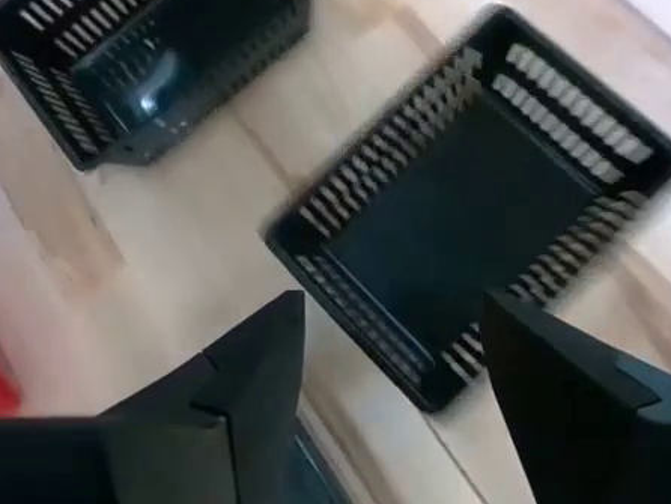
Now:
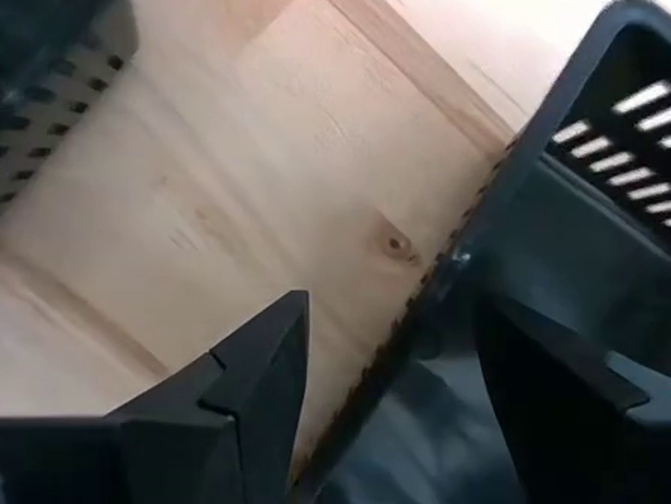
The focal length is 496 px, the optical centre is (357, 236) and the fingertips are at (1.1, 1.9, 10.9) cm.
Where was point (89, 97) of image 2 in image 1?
[291, 44]
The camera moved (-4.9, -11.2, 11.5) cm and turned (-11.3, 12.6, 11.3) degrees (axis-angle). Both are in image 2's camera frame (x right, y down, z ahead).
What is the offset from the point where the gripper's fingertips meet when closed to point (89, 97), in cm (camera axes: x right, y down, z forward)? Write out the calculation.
Same point in image 1: (291, 44)
Lens distortion: small
Without the rotation = (291, 44) rotated by (11.3, -12.6, -11.3) degrees = (106, -66)
Shift in y = -66 − 97 = -163 px
Pixels from centre = -66 − 236 = -302 px
Depth = (focal length × move down − pixels from centre × move ahead) / shift = (496 × (-11.2) − (-302) × 11.5) / (-163) = (-5555.2 − (-3473)) / (-163) = -2082.2 / (-163) = 12.8 cm
Right of the camera = (x − centre x) × depth / focal length = (89 − 357) × 12.8 / 496 = -6.9 cm
Down from the camera = (y − centre y) × depth / focal length = (97 − 236) × 12.8 / 496 = -3.6 cm
From the fingertips = (right, down, depth) − fingertips = (-6.9, -3.6, 12.8) − (1.1, 1.9, 10.9) = (-8.0, -5.5, 1.9) cm
Between the fingers? no
